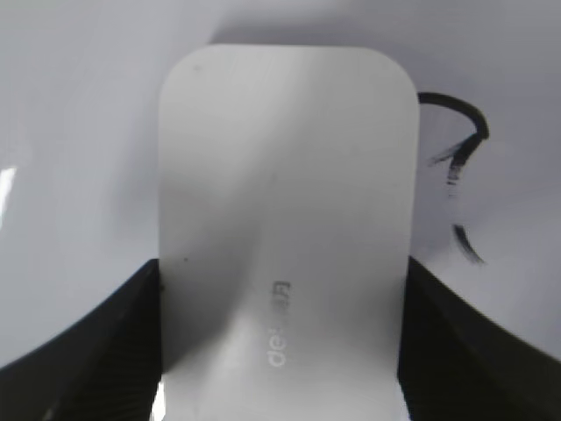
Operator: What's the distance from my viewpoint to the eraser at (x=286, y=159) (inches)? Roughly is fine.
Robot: approximately 4 inches
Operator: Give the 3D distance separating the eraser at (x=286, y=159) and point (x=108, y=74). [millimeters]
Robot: approximately 77 millimeters
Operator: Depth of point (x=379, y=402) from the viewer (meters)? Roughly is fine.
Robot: approximately 0.11 meters
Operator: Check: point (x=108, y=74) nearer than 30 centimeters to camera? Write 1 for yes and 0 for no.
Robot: 1
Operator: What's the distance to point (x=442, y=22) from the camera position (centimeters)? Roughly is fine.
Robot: approximately 13 centimeters
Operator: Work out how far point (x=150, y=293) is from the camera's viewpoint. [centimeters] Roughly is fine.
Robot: approximately 10 centimeters
